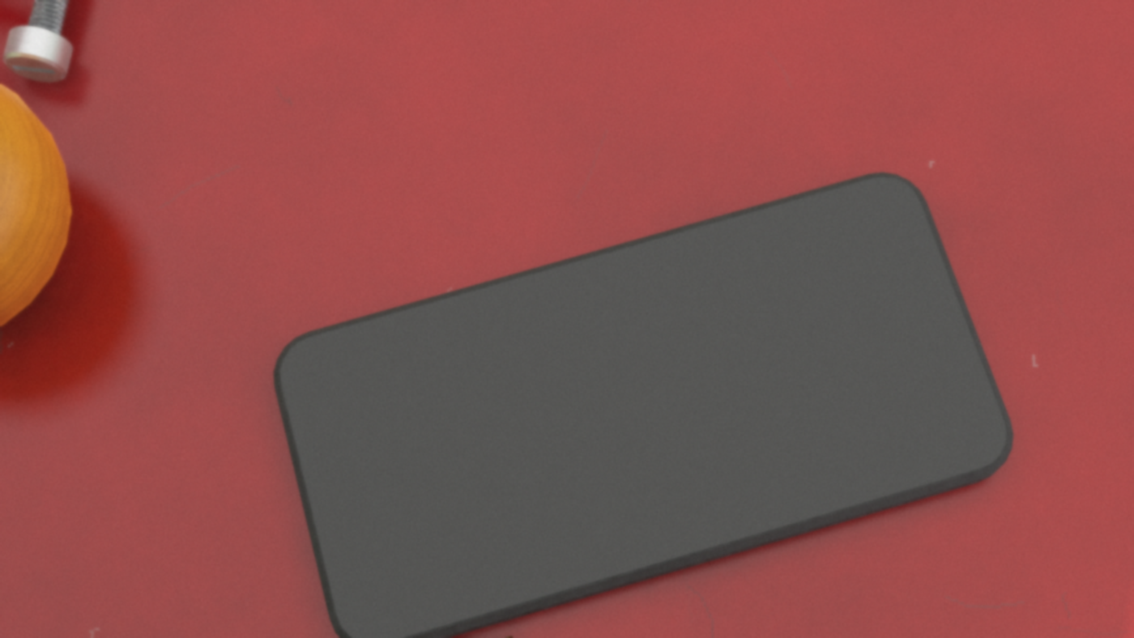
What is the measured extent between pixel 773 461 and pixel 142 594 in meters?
0.145

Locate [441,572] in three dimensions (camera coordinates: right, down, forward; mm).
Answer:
(-28, 56, 348)

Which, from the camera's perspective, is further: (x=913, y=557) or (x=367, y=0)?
(x=367, y=0)

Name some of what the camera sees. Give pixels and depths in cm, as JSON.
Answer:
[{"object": "phone", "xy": [637, 410], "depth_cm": 35.8}]

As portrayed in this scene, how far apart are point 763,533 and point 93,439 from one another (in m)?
0.156

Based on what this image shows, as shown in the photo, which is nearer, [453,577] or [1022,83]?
[453,577]

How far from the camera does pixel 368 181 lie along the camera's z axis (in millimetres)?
386

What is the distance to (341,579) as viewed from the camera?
349mm

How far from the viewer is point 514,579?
1.140ft

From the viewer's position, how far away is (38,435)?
36.9 centimetres

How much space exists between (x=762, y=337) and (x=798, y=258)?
2.1 cm

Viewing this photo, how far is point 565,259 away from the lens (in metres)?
0.371

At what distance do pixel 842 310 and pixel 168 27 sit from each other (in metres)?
0.183

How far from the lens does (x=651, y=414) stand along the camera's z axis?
0.357 metres

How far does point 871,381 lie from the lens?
358 millimetres

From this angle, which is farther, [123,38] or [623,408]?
[123,38]

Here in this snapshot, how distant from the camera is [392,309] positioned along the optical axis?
1.207 ft

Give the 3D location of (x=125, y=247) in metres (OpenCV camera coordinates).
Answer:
(-0.107, -0.017, 0.383)
